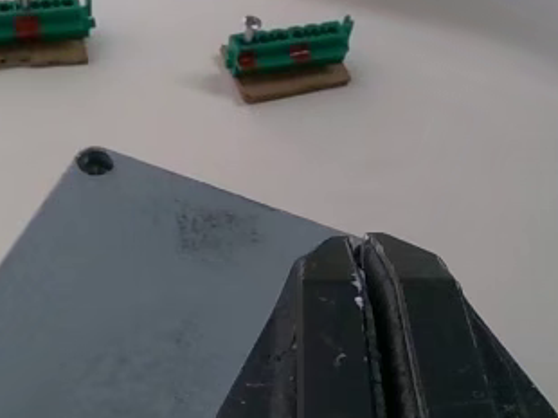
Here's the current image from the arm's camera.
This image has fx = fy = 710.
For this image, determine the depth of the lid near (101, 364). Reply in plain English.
The lid near (101, 364) appears at a camera distance of 11.6 centimeters.
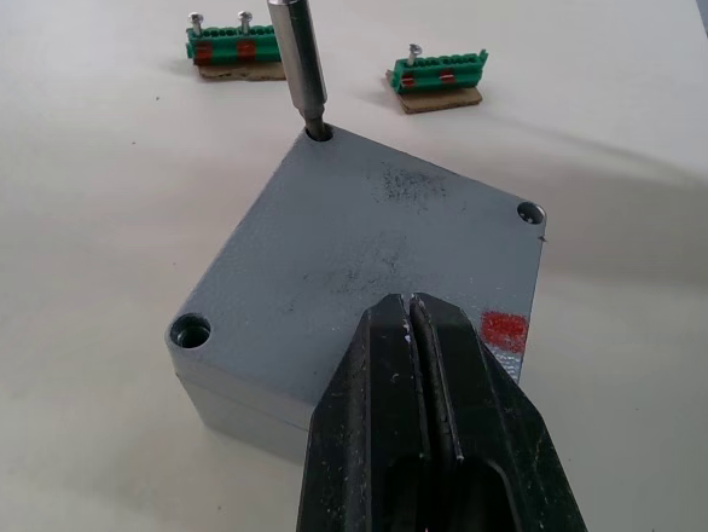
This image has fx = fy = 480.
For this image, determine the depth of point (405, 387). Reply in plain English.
Point (405, 387) appears at a camera distance of 6.6 centimeters.
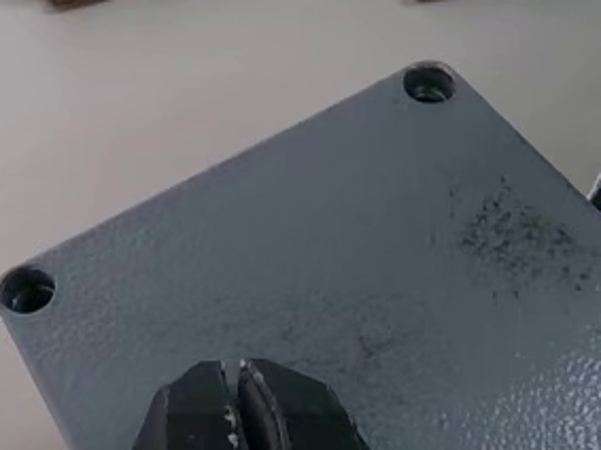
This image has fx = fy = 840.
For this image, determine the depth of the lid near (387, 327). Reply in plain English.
The lid near (387, 327) appears at a camera distance of 11.3 centimeters.
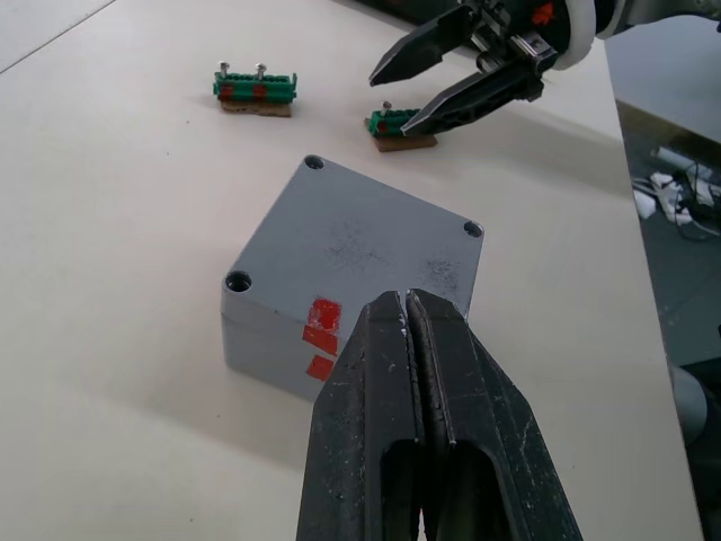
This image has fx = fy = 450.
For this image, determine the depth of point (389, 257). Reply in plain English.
Point (389, 257) appears at a camera distance of 15.5 centimeters.
